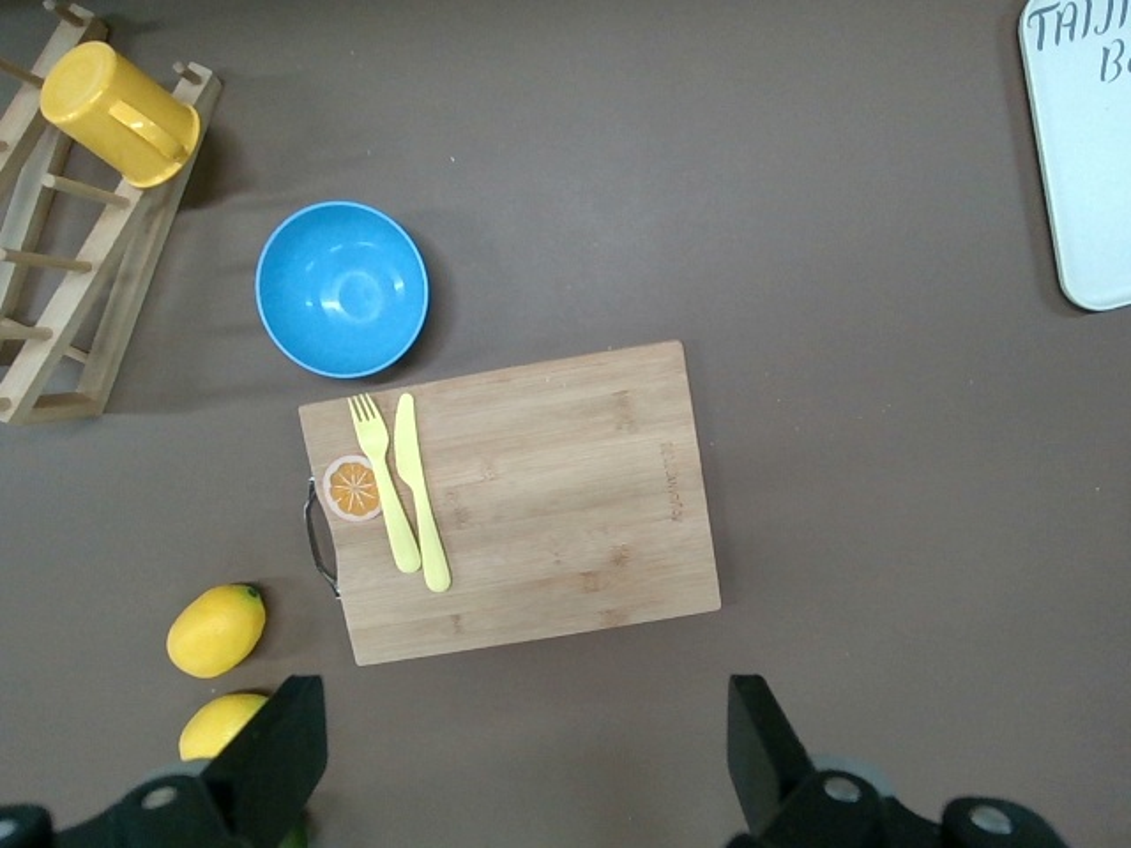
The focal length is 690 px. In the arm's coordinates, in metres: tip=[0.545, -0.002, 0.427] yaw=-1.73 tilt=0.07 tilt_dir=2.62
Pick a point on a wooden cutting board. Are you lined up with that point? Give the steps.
Wooden cutting board: pixel (562, 469)
Spot straight below the gripper: (572, 427)
Error right in the image ≈ -0.008 m
Error up in the image ≈ -0.036 m
Image right, in the arm's axes = (cos(yaw), sin(yaw)) = (cos(-1.73), sin(-1.73)) = (-0.159, -0.987)
Image up, in the arm's axes = (-sin(yaw), cos(yaw)) = (0.987, -0.159)
Move = error right * image right + error up * image up = -0.008 * (-0.159, -0.987) + (-0.036) * (0.987, -0.159) = (-0.034, 0.014) m
New position = tip + move = (0.545, -0.002) + (-0.034, 0.014) = (0.511, 0.012) m
Length of the move = sqrt((-0.034)^2 + 0.014^2) = 0.037 m
Lined up (within 0.02 m)? 0.037 >= 0.02, so no
